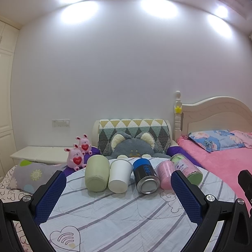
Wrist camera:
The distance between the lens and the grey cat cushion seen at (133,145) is ninety-nine centimetres.
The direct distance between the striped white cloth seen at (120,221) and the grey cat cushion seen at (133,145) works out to seventy-eight centimetres.
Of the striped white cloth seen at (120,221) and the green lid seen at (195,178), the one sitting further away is the green lid.
